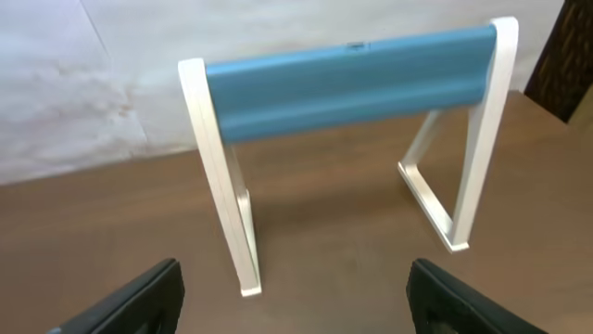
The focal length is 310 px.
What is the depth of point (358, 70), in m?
0.265
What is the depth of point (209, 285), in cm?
40.2
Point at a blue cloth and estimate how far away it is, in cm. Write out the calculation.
Location: (283, 94)
Endpoints: (214, 104), (488, 64)
Apparent span = sqrt((488 - 214)^2 + (104 - 64)^2) = 277 px
Real span ≈ 25.4 cm
Depth = focal length * real span / apparent span = 310 * 25.4 / 277 = 28.4 cm
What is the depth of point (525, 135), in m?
0.563
